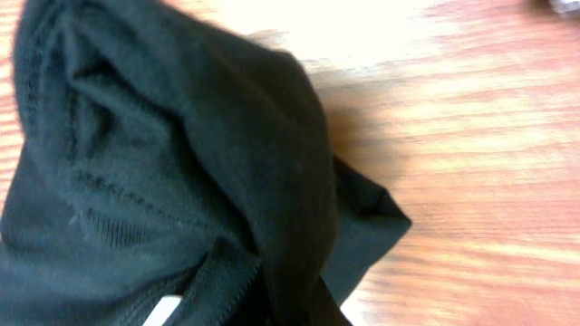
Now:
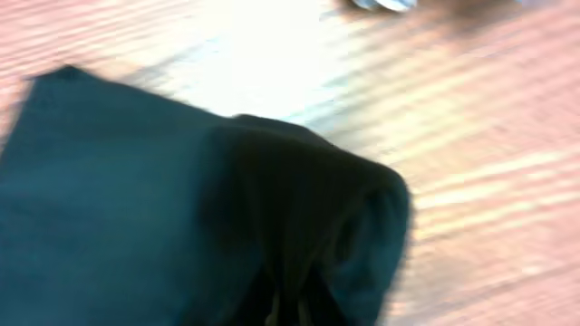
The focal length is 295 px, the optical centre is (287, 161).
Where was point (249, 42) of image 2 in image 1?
[412, 34]
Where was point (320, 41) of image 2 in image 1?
[496, 53]
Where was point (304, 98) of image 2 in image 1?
[451, 115]
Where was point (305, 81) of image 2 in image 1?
[460, 96]
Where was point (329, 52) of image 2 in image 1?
[501, 70]
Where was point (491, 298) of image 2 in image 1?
out of view
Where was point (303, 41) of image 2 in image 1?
[475, 48]
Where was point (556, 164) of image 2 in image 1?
out of view
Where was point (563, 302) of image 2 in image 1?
out of view
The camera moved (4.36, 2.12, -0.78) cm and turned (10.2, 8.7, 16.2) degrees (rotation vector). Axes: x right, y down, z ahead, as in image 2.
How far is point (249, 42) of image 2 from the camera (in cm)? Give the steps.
Match in image 1: (412, 34)
Lens distortion: small
Without the rotation = (412, 34) rotated by (-10.2, -8.7, -16.2) degrees = (328, 75)
Parallax in x = 328 - 249 = 79 px
Pixels from centre = 328 - 287 = 41 px
Depth = (focal length * move right - pixels from centre * move ahead) / parallax = (295 * 4.36 - 41 * (-0.78)) / 79 = (1286.2 - (-31.98)) / 79 = 1318.18 / 79 = 16.7 cm
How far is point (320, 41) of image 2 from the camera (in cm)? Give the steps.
Match in image 1: (496, 53)
Lens distortion: small
Without the rotation = (496, 53) rotated by (-10.2, -8.7, -16.2) degrees = (400, 75)
Parallax in x = 400 - 320 = 80 px
Pixels from centre = 400 - 287 = 113 px
Depth = (focal length * move right - pixels from centre * move ahead) / parallax = (295 * 4.36 - 113 * (-0.78)) / 80 = (1286.2 - (-88.14)) / 80 = 1374.34 / 80 = 17.2 cm
